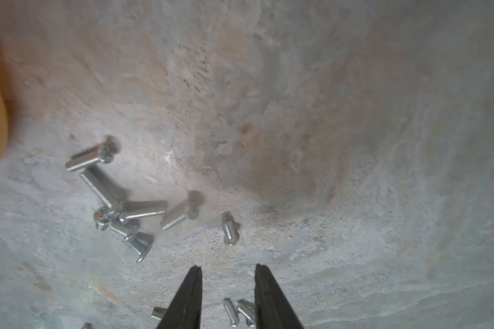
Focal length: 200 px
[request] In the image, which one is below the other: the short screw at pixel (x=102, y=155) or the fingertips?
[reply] The fingertips appear below the short screw at pixel (x=102, y=155) in the image.
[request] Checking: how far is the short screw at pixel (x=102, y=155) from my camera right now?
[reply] It's 0.085 metres away.
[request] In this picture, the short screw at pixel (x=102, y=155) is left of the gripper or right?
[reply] Going by the photo, left.
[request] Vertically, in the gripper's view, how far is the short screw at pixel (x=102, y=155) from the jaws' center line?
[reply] It's 0.051 metres up.
